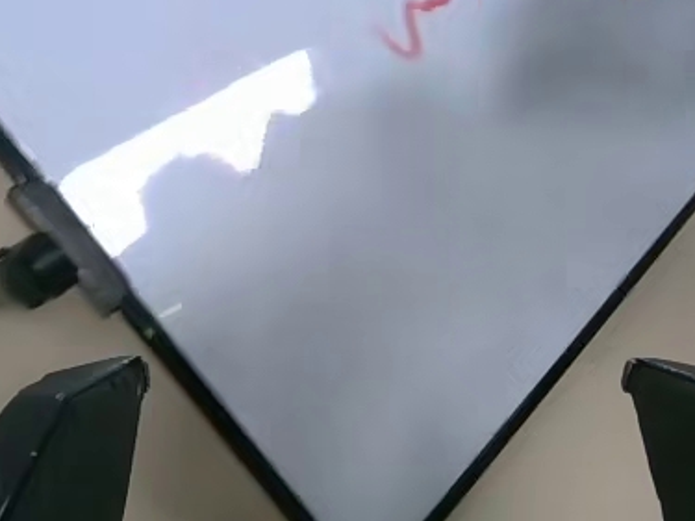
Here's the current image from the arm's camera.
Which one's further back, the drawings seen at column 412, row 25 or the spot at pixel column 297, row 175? drawings seen at column 412, row 25
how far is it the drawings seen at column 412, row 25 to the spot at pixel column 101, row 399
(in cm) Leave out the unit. 15.2
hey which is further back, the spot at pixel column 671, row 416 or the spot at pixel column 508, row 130 spot at pixel column 508, row 130
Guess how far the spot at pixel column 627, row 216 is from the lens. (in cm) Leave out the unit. 24.0
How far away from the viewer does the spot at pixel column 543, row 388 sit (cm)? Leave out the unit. 20.7
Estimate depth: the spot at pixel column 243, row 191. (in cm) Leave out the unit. 17.0
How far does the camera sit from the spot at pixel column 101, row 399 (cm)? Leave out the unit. 8.3
